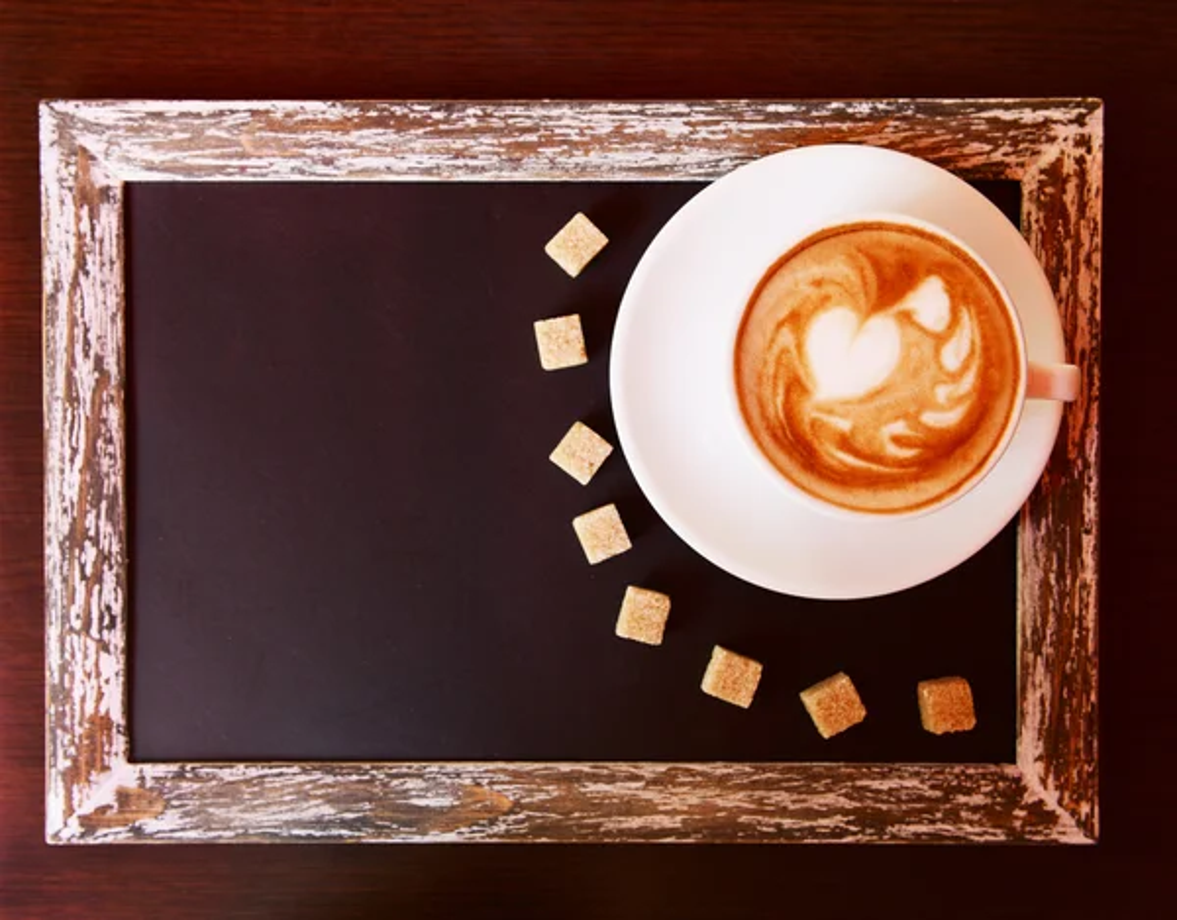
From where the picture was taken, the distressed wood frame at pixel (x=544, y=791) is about 19.4 in away.
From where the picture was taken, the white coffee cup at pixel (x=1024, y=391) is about 16.1 in away.
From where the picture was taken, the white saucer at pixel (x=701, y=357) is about 17.6 in away.
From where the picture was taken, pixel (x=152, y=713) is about 19.6 in away.
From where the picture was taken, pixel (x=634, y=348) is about 17.7 in away.
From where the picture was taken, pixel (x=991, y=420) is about 16.5 in away.
